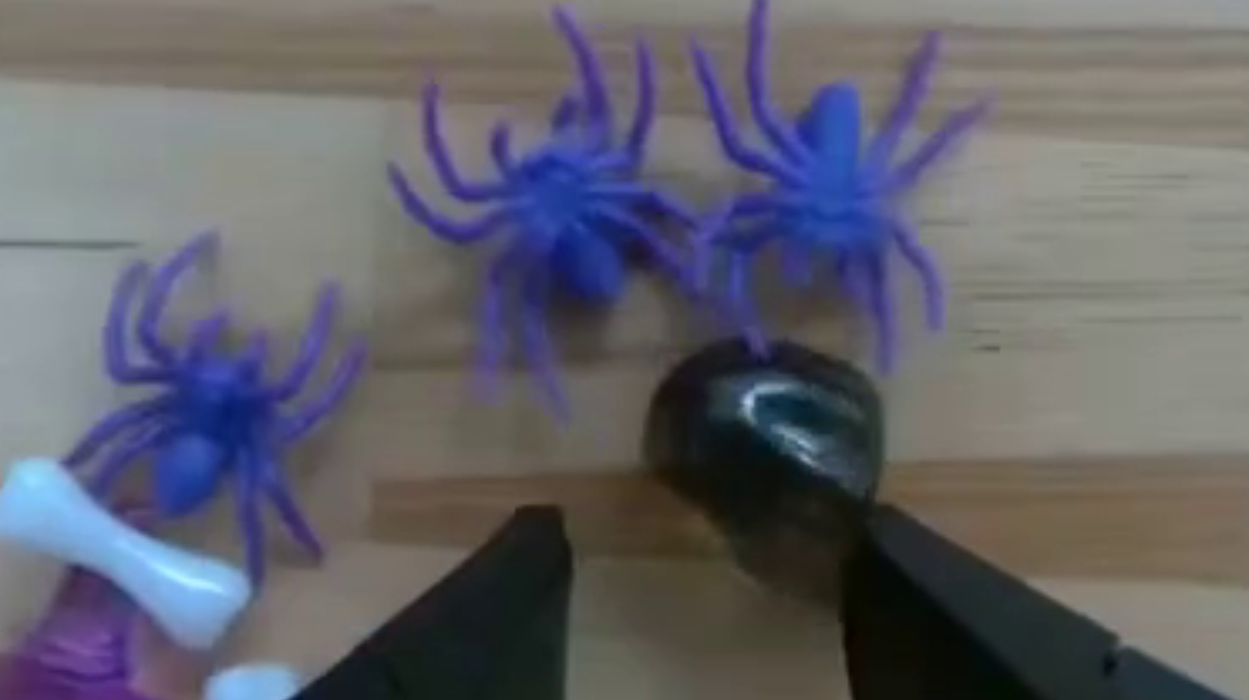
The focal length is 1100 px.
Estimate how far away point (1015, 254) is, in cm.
10.4
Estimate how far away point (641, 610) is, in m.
0.109
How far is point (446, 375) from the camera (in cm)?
10.5
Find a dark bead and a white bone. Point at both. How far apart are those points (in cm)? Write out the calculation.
Dark bead: pixel (765, 439), depth ≈ 10.0 cm
White bone: pixel (45, 519), depth ≈ 10.2 cm
Gap across the image ≈ 6.8 cm
Depth gap = 10.2 - 10.0 = 0.2 cm
Total distance = sqrt(gap across the image^2 + depth gap^2) = sqrt(6.8^2 + 0.2^2) = 6.8 cm
